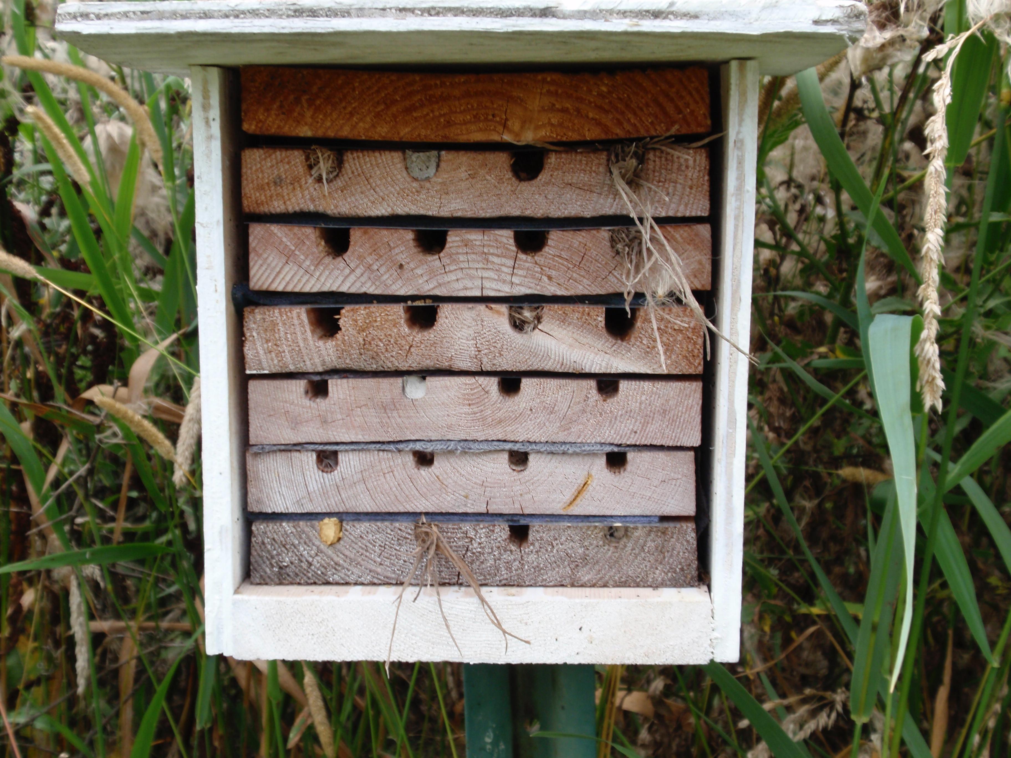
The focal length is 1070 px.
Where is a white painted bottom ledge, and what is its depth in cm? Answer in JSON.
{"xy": [478, 640], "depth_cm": 32.7}
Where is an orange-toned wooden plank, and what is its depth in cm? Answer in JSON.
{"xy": [475, 106], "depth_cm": 32.2}
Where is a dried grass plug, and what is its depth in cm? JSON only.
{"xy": [431, 578], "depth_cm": 33.2}
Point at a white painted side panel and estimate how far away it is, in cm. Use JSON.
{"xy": [725, 352], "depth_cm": 31.7}
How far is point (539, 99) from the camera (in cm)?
32.0
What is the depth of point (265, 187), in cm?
32.8
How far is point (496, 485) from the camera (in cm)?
33.8
